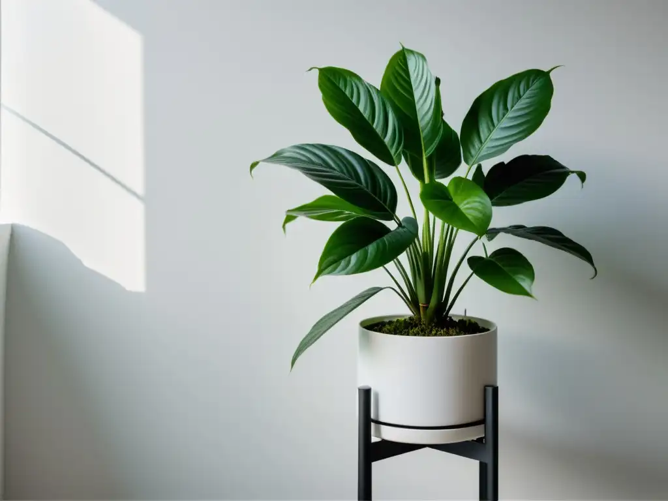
Where along the depth axis is the potted plant seen at (421,256), counting from the camera?
A) 1.4 m B) 3.1 m

A

Where along the depth axis is the cylindrical planter seen at (426,383), counting from the camera?
A) 2.3 m B) 3.9 m C) 6.6 m D) 1.4 m

D

Where along the depth axis is the pot rim seen at (393,317), counting from the camera?
A) 1.5 m B) 0.4 m C) 3.0 m D) 0.8 m

A

Where along the depth axis is the cluster of stems seen at (430,265), counting from the camera?
A) 1.4 m B) 0.9 m C) 0.6 m D) 0.4 m

A

Where along the depth axis is the large green leaf seen at (341,175), counting from the camera?
A) 0.9 m B) 1.4 m

B

Where along the depth axis is the point at (177,325), counting from the camera?
A) 1.7 m B) 2.5 m

A

How far is it from the large green leaf seen at (341,175) over to the cluster of stems seen at (430,265)?
A) 0.4 m B) 0.2 m

B

What's the distance to the point at (115,216) from the camera position?
A) 6.2 m B) 0.9 m C) 3.3 m D) 1.7 m

D

